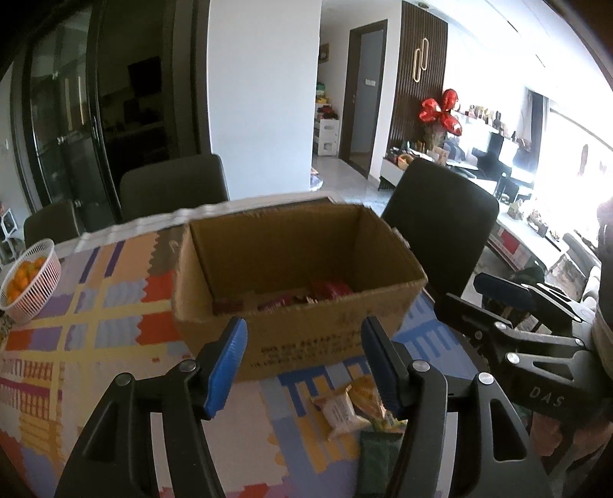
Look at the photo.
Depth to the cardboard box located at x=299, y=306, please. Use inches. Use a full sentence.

Looking through the camera, the cardboard box located at x=299, y=306 is about 6.9 in away.

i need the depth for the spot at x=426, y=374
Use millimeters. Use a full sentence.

The distance between the lens and the spot at x=426, y=374 is 67 mm.

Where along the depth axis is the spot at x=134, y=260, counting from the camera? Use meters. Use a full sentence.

From the lens, the spot at x=134, y=260 is about 0.418 m away.

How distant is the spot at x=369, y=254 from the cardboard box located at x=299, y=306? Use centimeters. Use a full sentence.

The distance from the cardboard box located at x=299, y=306 to the spot at x=369, y=254 is 17.2 cm.

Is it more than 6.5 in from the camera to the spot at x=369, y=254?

Yep.

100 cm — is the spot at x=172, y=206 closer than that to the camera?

Yep.

